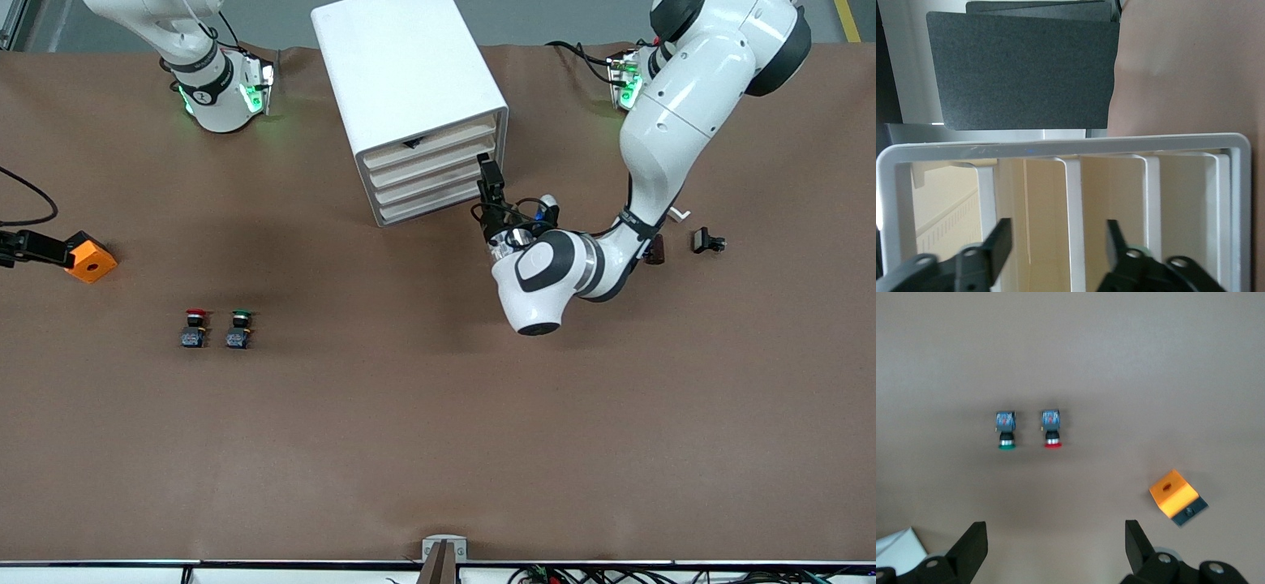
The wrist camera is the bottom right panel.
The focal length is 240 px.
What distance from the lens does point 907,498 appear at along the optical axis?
1.861 ft

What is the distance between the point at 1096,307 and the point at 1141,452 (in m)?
0.299

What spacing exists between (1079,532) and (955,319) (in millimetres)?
529

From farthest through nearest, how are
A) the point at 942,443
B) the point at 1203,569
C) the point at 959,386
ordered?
the point at 942,443 → the point at 959,386 → the point at 1203,569

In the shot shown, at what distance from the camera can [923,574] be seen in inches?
3.81

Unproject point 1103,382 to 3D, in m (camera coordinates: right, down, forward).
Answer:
(0.064, -0.112, 0.469)

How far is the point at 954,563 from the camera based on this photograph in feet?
0.369

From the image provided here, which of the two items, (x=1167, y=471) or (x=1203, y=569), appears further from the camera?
(x=1167, y=471)

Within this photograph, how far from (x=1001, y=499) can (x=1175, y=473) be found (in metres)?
0.393

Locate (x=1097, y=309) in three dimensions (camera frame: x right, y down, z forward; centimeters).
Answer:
(4.8, -24.0, 43.5)

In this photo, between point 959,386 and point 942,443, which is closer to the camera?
point 959,386

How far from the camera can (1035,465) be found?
52.5 centimetres

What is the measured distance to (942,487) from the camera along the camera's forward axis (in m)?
0.554

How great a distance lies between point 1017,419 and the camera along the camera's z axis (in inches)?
19.67

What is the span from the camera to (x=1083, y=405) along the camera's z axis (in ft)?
1.587

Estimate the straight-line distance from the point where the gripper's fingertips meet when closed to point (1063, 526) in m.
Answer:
0.423

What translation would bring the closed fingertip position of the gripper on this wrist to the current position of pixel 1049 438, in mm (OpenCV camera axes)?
(-36, -60, 318)

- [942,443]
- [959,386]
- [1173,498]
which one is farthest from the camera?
[942,443]

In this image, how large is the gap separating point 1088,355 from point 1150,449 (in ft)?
0.760

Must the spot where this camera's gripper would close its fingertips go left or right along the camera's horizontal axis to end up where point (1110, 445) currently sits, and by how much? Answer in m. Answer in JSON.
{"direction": "right", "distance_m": 0.093}

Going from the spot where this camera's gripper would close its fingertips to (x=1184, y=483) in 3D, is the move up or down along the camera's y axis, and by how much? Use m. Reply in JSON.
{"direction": "down", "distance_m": 0.025}

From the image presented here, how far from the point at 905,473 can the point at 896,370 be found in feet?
0.772

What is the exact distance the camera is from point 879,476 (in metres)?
0.556

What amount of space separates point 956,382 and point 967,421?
8.4cm

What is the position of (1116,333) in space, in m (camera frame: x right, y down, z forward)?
(0.083, -0.199, 0.444)

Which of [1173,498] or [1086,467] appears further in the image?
[1086,467]

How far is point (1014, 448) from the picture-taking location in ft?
1.684
